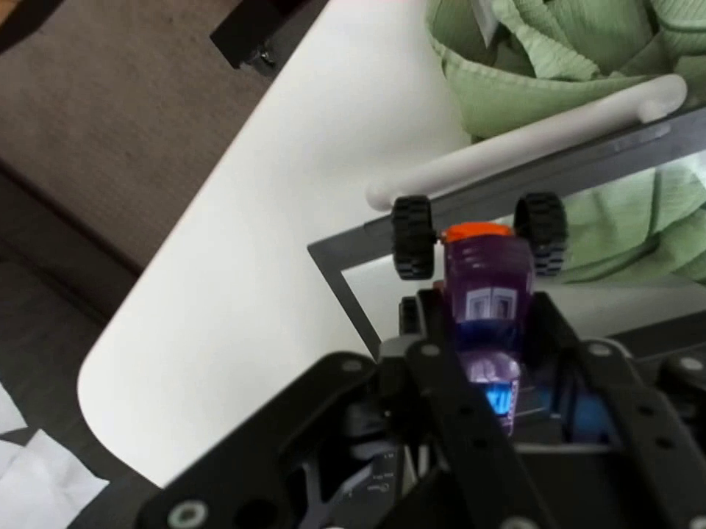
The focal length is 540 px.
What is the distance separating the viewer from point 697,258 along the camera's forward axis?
335 mm

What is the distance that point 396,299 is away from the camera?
0.381 metres

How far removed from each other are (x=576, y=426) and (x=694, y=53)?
10.83 inches

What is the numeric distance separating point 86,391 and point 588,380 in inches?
20.21

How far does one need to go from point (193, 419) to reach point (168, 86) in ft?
2.900

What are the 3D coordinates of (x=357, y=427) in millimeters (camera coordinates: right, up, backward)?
(1, -35, -117)

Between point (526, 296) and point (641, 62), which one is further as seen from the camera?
point (641, 62)

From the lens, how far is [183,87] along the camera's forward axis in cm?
118.1

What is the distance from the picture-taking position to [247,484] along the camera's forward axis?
8.7 centimetres

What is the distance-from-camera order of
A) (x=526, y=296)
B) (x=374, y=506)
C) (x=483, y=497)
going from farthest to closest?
(x=374, y=506)
(x=526, y=296)
(x=483, y=497)

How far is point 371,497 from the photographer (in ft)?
1.202

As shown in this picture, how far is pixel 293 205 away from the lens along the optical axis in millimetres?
413

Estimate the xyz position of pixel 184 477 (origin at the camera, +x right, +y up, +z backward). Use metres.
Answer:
(-0.027, -0.035, -0.090)

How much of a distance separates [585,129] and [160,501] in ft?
0.977

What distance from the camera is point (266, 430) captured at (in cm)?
9.9

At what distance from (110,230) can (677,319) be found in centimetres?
129.4

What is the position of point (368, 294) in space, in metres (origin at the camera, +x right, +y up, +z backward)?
(0.011, -0.021, -0.376)

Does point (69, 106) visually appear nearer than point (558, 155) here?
No

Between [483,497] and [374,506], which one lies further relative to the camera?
[374,506]

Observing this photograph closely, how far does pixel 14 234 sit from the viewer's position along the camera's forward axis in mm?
1187

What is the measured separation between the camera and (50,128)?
1.287m

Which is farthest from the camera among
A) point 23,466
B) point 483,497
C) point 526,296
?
point 23,466

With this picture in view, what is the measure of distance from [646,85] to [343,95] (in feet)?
0.619
